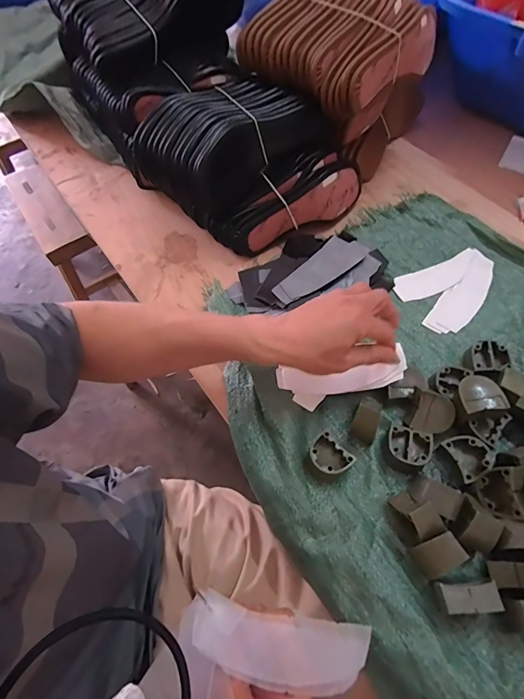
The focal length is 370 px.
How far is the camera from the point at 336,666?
0.845 feet

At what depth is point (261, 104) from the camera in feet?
1.747

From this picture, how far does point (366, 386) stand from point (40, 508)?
1.069 feet

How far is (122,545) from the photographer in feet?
1.111

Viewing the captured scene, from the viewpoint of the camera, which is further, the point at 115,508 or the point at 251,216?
the point at 251,216

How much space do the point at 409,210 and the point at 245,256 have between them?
265mm

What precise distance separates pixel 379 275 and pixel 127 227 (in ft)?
1.352

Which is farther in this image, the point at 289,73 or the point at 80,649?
the point at 289,73

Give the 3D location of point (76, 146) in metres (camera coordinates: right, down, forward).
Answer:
(-0.366, -0.401, 0.730)

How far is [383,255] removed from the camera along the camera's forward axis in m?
0.535

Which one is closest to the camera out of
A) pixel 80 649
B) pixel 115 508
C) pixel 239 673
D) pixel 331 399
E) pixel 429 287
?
pixel 239 673

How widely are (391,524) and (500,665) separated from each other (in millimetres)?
128

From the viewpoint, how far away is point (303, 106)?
1.702 ft

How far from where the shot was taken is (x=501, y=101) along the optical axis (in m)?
0.685

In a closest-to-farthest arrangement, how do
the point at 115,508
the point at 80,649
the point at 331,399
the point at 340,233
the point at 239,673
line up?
the point at 239,673
the point at 80,649
the point at 115,508
the point at 331,399
the point at 340,233

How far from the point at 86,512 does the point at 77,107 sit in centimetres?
77.9

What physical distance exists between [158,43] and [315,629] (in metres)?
0.743

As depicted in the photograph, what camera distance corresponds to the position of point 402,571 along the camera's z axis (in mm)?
342

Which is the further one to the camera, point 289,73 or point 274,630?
point 289,73

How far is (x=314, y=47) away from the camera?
1.643ft

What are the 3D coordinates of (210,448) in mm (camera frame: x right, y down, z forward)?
(-165, 316, 1186)

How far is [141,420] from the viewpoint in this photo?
47.17 inches

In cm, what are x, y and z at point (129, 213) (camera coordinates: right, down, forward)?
(-22.6, -23.2, 63.1)
